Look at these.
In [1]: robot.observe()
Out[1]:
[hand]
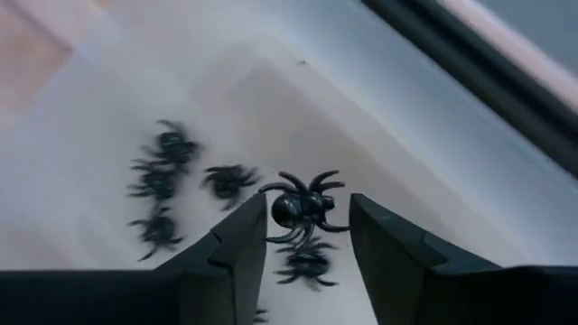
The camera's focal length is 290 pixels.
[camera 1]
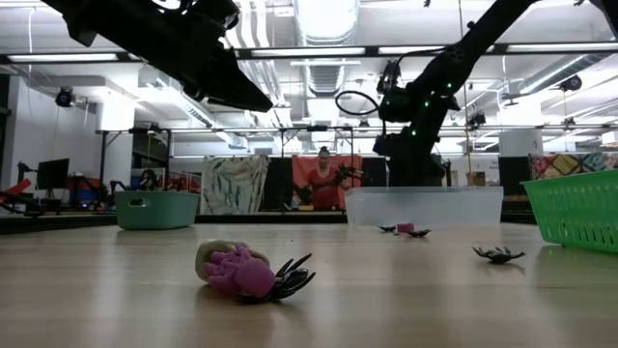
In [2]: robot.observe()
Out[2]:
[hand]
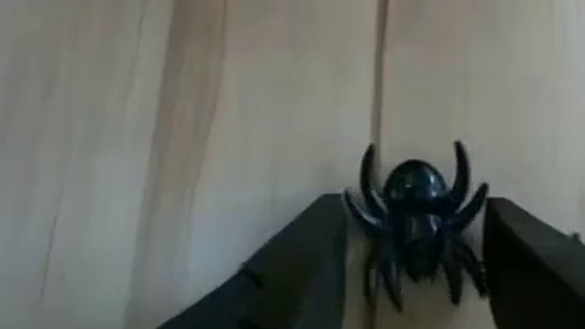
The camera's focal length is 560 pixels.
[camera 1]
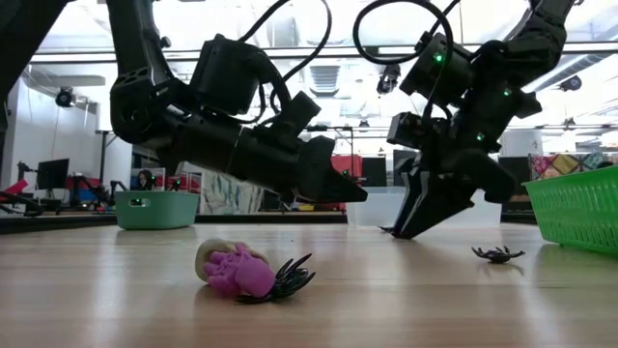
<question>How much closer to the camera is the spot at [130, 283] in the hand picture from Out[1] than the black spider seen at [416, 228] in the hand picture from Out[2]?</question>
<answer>6.6 cm</answer>
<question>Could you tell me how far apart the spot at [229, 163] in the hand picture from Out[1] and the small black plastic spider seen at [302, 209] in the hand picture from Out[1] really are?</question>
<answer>~7.3 cm</answer>
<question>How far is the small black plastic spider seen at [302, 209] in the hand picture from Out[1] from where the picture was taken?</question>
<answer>~10.2 cm</answer>
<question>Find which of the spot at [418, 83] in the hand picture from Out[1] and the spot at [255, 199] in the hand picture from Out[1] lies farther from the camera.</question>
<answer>the spot at [418, 83] in the hand picture from Out[1]</answer>
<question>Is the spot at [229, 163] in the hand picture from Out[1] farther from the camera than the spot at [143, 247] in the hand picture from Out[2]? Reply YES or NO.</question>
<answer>YES</answer>
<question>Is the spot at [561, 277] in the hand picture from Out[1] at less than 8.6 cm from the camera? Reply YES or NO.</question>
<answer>YES</answer>
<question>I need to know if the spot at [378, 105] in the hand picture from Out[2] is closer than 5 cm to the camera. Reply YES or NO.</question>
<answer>NO</answer>
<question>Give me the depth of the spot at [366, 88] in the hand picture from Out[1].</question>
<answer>~15.4 cm</answer>
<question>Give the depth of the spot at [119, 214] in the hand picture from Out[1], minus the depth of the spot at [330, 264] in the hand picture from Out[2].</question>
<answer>8.9 cm</answer>
